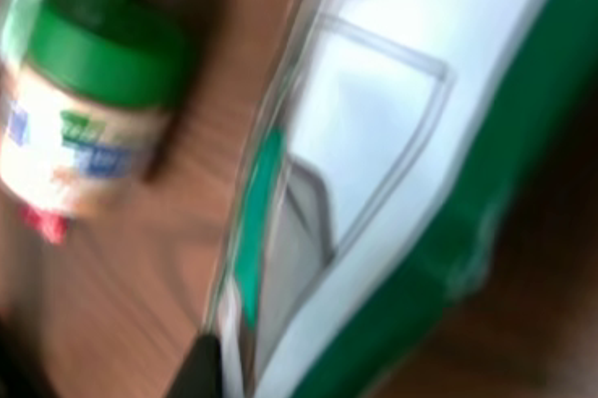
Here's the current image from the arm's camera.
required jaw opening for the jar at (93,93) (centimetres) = 6.2
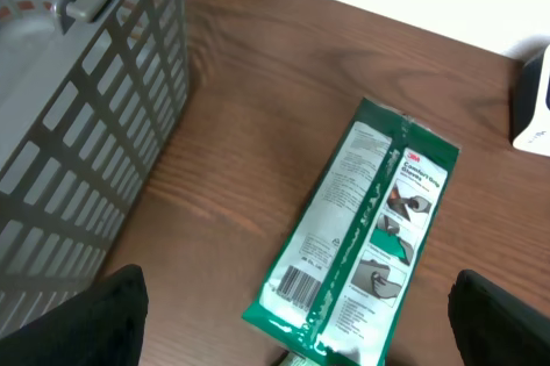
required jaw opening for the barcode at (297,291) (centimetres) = 3.4
